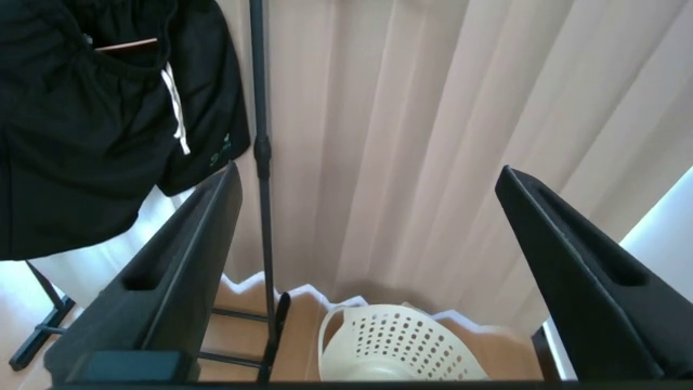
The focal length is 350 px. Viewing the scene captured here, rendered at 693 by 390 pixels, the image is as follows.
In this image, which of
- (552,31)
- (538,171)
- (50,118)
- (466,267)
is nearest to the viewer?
(50,118)

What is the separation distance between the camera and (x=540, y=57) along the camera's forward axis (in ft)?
2.214

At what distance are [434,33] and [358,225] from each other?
57.7 cm

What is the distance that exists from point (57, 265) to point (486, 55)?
107.1 cm

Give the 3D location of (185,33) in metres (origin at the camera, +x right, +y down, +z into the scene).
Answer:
(-0.296, -0.302, 0.648)

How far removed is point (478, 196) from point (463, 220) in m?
0.094

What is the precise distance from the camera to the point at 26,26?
0.447 m

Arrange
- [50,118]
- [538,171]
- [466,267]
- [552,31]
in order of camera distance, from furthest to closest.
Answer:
[466,267], [538,171], [552,31], [50,118]

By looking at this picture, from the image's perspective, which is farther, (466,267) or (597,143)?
(466,267)

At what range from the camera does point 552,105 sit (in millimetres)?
737

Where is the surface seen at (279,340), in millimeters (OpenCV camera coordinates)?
(-221, 507, 1206)

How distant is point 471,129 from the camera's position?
793 millimetres

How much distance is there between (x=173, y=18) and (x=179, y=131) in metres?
0.203

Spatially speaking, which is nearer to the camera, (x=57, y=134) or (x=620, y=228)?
(x=57, y=134)

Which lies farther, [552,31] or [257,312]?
[257,312]

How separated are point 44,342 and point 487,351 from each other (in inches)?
59.88

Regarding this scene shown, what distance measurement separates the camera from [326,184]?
98.3 centimetres

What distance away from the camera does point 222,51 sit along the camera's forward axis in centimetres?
73.1

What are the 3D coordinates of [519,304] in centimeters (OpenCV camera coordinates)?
(61.9, 39.0, 122.3)

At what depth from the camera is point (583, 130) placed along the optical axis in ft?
2.513

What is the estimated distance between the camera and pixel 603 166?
2.688 feet

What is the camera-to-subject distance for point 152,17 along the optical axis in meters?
0.604

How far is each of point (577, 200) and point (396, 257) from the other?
526 mm
